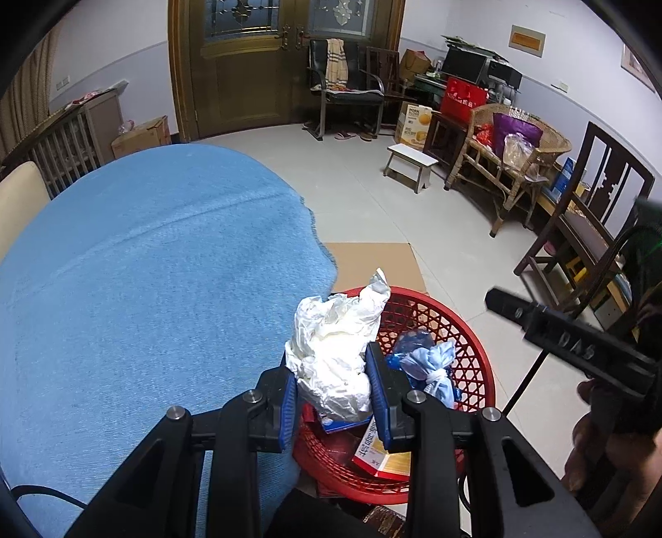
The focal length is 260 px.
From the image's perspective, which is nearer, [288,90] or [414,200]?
[414,200]

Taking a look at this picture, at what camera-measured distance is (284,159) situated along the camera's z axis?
1684 millimetres

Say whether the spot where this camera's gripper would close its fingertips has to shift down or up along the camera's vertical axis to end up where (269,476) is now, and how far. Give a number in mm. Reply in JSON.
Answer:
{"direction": "down", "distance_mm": 97}

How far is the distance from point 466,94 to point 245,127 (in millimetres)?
2032

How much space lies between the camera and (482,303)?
101.2 centimetres

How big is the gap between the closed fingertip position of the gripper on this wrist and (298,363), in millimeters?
33

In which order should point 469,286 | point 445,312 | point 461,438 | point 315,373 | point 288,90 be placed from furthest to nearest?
point 288,90
point 469,286
point 445,312
point 315,373
point 461,438

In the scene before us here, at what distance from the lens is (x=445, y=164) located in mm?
1598

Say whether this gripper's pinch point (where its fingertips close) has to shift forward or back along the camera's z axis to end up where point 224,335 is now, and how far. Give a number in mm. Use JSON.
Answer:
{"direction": "forward", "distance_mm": 65}

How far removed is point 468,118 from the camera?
1.274 meters

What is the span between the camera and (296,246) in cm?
26.5

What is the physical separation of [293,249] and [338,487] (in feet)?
0.770

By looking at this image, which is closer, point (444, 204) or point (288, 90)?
point (444, 204)

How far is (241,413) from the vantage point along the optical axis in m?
0.066

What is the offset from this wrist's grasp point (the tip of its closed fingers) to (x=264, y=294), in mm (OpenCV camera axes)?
(-58, -26, 92)

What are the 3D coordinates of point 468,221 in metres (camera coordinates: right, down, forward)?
(0.870, -0.390, 1.389)

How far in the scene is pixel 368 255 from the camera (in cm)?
50.5

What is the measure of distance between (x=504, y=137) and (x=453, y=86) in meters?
0.597

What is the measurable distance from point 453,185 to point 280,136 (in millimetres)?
1546

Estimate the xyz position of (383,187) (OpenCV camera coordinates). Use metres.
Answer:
(0.349, -0.616, 1.520)

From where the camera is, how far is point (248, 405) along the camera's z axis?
7.0 cm

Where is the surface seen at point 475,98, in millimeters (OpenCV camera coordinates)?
(994, -1260, 1166)

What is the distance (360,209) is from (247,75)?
5.936 ft

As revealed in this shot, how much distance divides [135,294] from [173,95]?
8.082ft

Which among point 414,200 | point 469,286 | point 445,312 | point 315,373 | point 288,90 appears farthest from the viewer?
point 288,90

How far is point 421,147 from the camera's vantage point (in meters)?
1.976

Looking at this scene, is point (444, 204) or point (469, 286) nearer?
point (469, 286)
